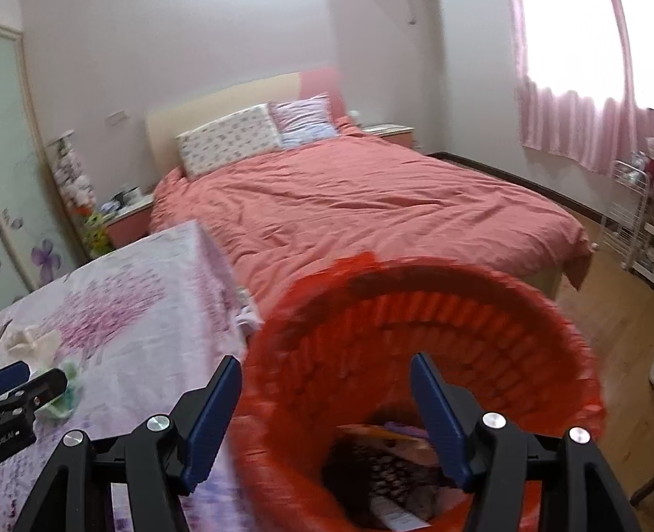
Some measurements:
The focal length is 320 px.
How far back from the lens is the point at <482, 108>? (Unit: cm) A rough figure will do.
That's 224 cm.
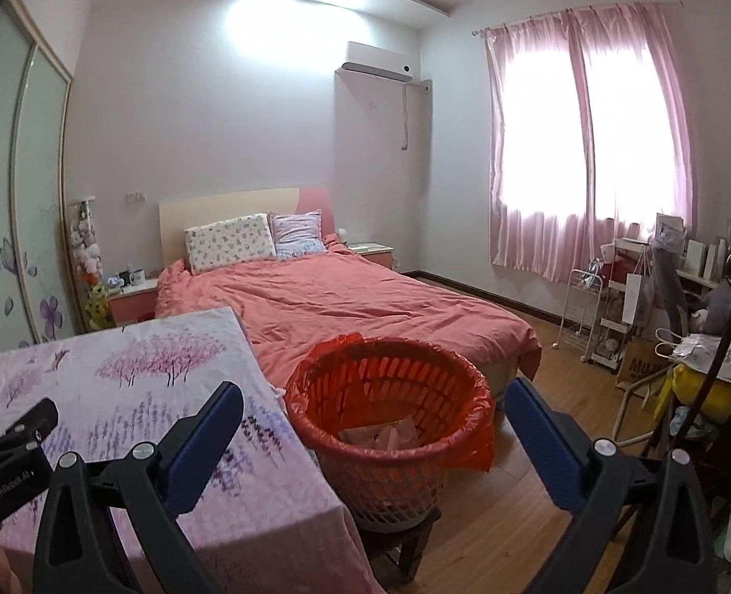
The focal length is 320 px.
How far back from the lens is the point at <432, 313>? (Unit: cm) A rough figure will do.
That's 129 cm.
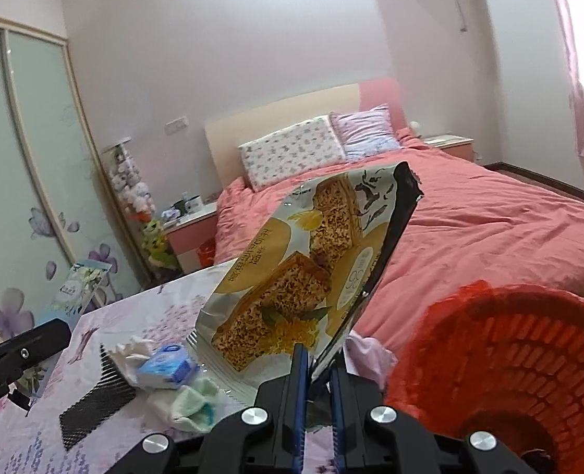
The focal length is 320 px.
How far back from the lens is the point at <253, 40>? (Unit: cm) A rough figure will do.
That's 204 cm.
